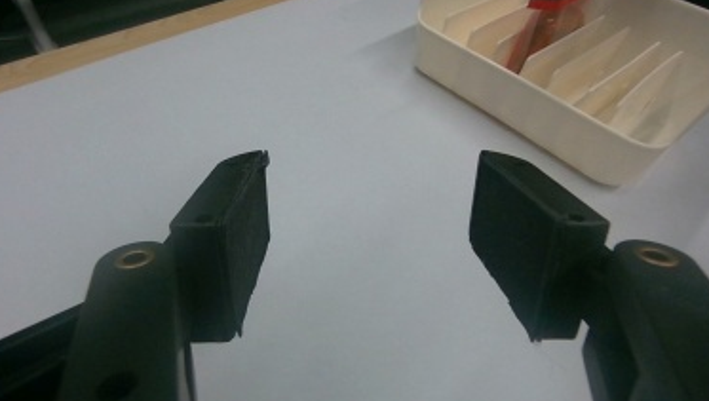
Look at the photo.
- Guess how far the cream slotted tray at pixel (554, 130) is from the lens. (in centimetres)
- Around 31.5 cm.
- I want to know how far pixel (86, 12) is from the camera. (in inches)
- Around 65.9 in.
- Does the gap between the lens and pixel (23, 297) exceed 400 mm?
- No.
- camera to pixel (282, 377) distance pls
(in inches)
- Around 8.2 in.
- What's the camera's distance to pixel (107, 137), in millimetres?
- Around 304 mm.
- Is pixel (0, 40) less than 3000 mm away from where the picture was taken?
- Yes.
